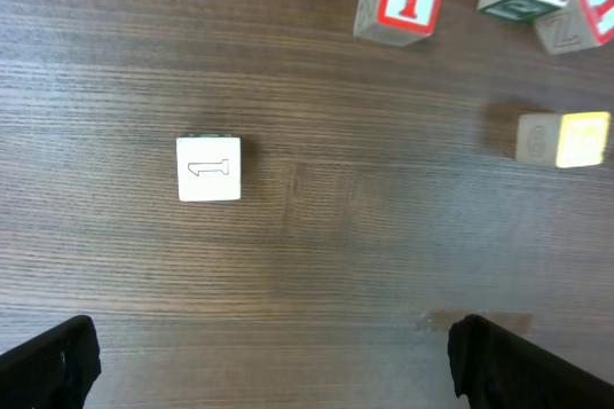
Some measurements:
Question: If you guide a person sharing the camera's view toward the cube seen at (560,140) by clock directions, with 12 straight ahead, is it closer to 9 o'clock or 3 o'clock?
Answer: 3 o'clock.

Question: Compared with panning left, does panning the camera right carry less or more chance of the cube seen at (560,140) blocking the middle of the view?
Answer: More.

